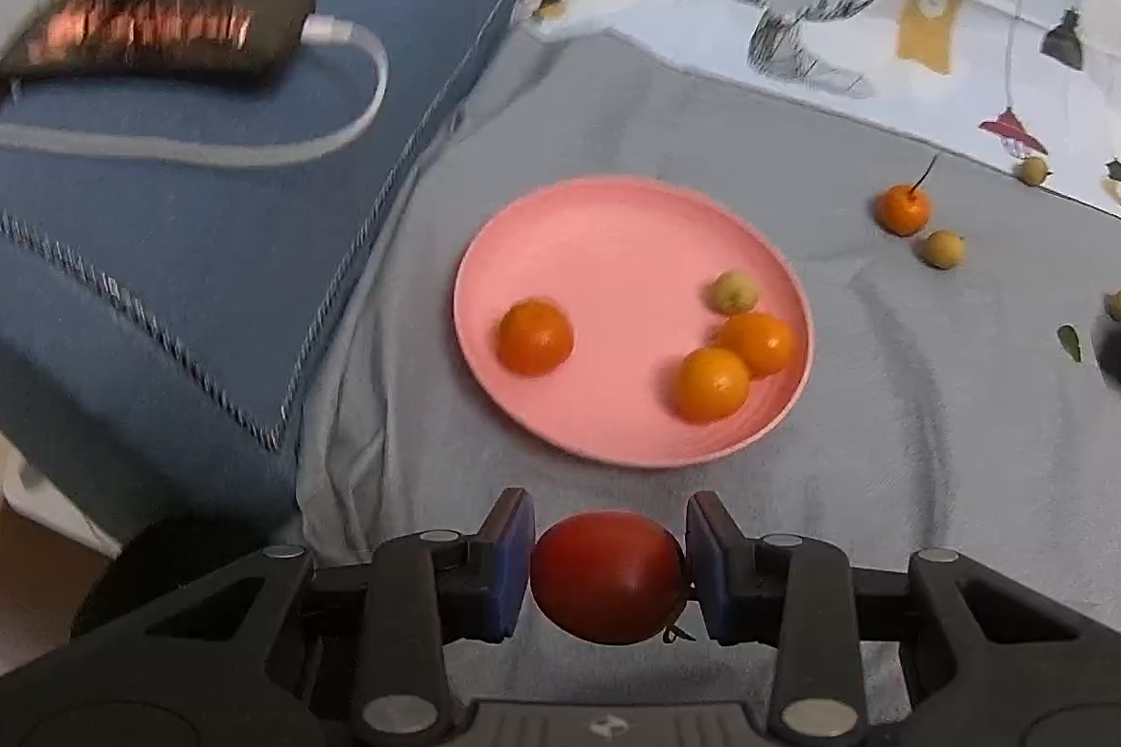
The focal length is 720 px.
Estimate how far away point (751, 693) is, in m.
0.298
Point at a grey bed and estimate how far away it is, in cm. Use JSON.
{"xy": [922, 461], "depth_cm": 38.1}
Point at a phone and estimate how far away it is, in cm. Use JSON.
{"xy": [163, 31], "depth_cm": 26.4}
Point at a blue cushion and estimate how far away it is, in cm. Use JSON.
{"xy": [192, 230], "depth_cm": 24.5}
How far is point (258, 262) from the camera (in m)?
0.277
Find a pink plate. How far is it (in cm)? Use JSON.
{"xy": [624, 230], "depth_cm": 45.1}
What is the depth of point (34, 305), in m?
0.192
